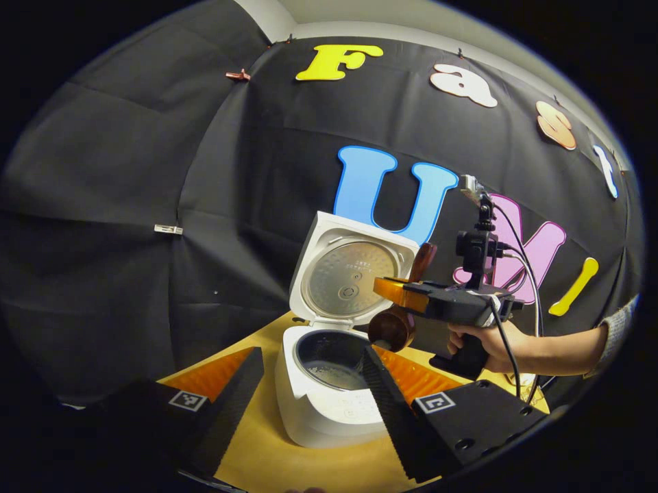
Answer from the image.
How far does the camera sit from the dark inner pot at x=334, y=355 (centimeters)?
About 45.6 centimeters.

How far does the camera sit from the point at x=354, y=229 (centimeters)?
About 37.1 centimeters.

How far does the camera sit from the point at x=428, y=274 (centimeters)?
About 58.1 centimeters.

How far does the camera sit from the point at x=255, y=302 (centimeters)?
About 76.7 centimeters.

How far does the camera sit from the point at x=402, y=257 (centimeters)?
About 42.9 centimeters.

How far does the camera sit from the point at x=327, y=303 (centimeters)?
About 44.1 centimeters.

